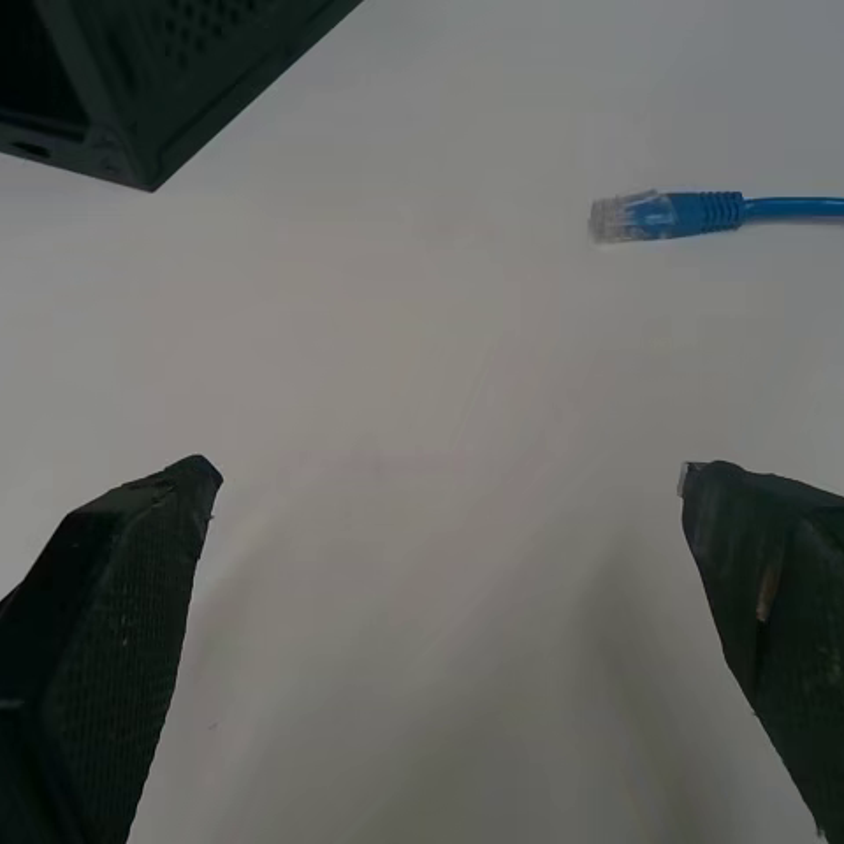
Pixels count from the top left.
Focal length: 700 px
Q: Please tell me how long the plug near (x=640, y=215) is. Roughly is fine.
A: The longest side of the plug near (x=640, y=215) is approximately 4 centimeters.
Q: How far does the camera sit from the plug near (x=640, y=215)? Roughly is fine.
A: Looking through the camera, the plug near (x=640, y=215) is about 20 centimeters away.
